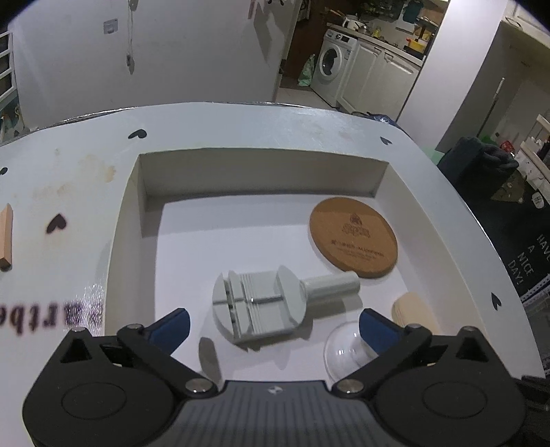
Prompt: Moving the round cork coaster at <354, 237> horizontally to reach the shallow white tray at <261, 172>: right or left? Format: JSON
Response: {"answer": "left"}

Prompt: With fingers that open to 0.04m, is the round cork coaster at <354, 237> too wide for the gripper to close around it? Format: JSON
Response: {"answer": true}

